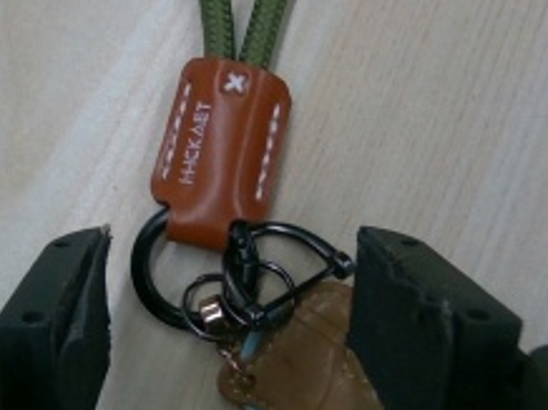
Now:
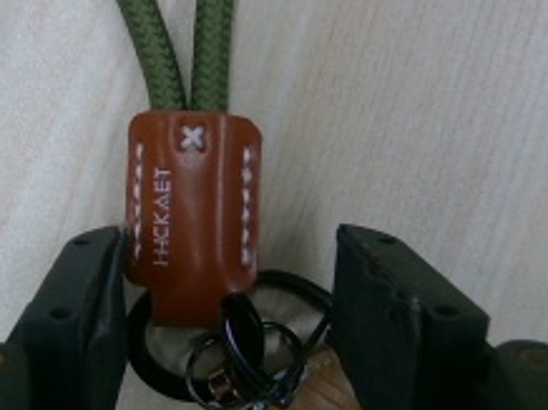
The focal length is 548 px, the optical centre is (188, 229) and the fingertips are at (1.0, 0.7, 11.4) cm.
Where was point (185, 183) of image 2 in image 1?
[220, 117]
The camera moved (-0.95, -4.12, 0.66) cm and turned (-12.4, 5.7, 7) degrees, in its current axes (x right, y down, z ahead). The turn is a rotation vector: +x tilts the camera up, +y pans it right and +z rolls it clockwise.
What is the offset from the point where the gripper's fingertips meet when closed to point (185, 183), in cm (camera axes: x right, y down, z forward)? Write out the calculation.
Same point in image 1: (220, 117)
Lens distortion: small
Without the rotation = (220, 117) rotated by (12.4, -5.7, -7) degrees = (143, -14)
Parallax in y = -14 - 183 = -197 px
Pixels from centre = -14 - 229 = -243 px
Depth = (focal length * move down - pixels from centre * move ahead) / parallax = (548 * (-4.12) - (-243) * 0.66) / (-197) = (-2257.76 - (-160.38)) / (-197) = -2097.38 / (-197) = 10.6 cm
Right of the camera = (x - centre x) * depth / focal length = (185 - 188) * 10.6 / 548 = -0.1 cm
Down from the camera = (y - centre y) * depth / focal length = (183 - 229) * 10.6 / 548 = -0.9 cm
Offset = (right, down, depth) - fingertips = (-0.1, -0.9, 10.6) - (1.0, 0.7, 11.4) = (-1.1, -1.6, -0.8) cm
Between the fingers? maybe
